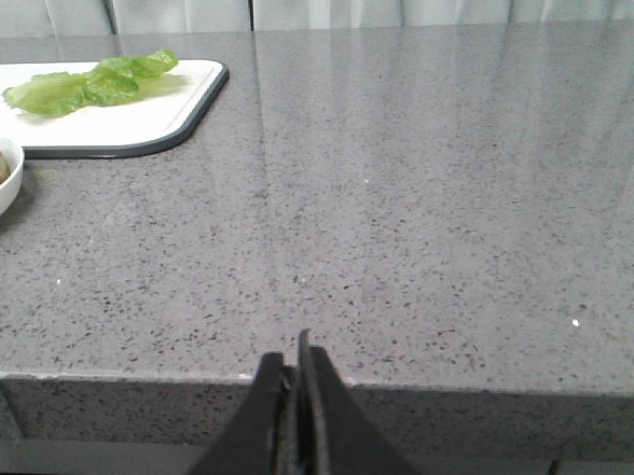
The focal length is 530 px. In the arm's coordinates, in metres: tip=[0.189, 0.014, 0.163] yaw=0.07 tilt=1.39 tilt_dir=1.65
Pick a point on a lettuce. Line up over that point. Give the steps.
Lettuce: at (90, 85)
Going straight down, the gripper lands: below the image
Error right in the image ≈ -0.173 m
Error up in the image ≈ 0.383 m
Image right, in the arm's axes = (cos(yaw), sin(yaw)) = (cos(0.07), sin(0.07)) = (0.998, 0.070)
Image up, in the arm's axes = (-sin(yaw), cos(yaw)) = (-0.070, 0.998)
Move = error right × image right + error up × image up = -0.173 × (0.998, 0.070) + 0.383 × (-0.070, 0.998) = (-0.199, 0.370) m
New position = tip + move = (0.189, 0.014) + (-0.199, 0.370) = (-0.010, 0.384) m
Length of the move = √((-0.199)² + 0.370²) = 0.420 m
Lined up before moving (within 0.02 m)? 0.420 ≥ 0.02, so no
